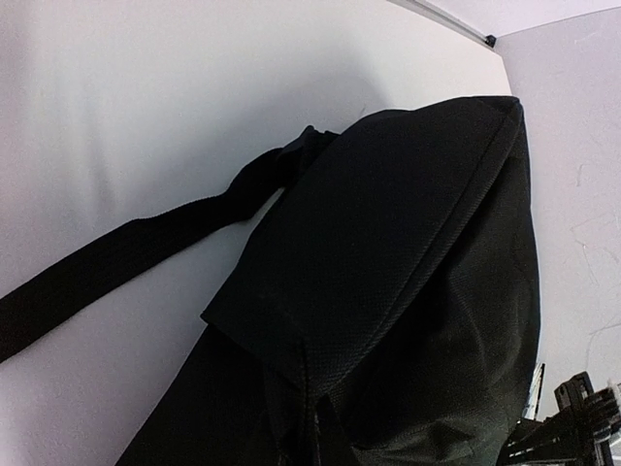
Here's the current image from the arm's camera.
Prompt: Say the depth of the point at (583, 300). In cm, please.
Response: Roughly 51.3 centimeters.

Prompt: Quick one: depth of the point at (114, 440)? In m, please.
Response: Somewhere near 0.133 meters.

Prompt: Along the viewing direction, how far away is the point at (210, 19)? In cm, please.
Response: Depth: 17.3 centimeters.

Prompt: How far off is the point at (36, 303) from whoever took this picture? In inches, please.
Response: The depth is 4.6 inches.

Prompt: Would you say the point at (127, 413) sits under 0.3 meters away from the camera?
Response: Yes

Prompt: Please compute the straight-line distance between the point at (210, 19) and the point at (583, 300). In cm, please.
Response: roughly 79.1 centimeters

